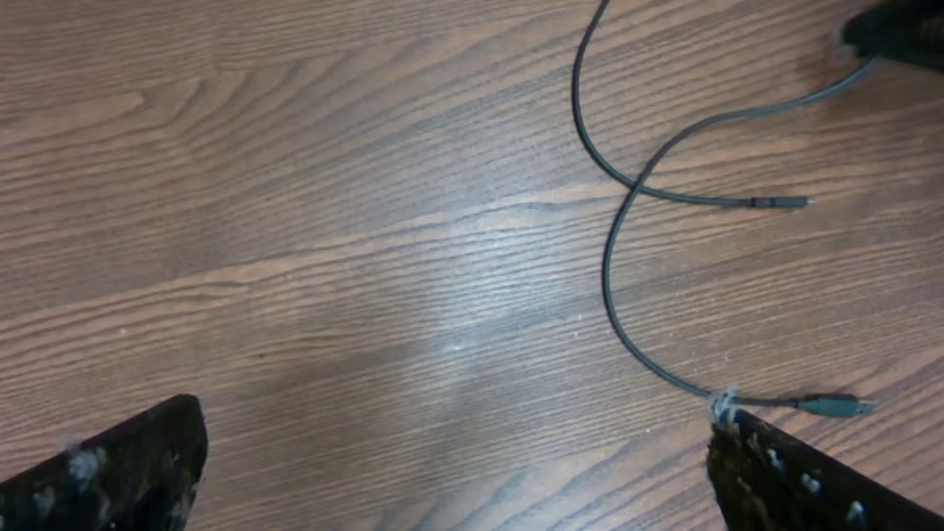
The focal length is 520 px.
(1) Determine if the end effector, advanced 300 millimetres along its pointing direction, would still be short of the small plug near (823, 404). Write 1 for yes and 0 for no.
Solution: 0
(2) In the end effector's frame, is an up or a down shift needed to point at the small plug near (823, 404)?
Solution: down
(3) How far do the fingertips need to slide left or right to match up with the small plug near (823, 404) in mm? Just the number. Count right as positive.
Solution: 226
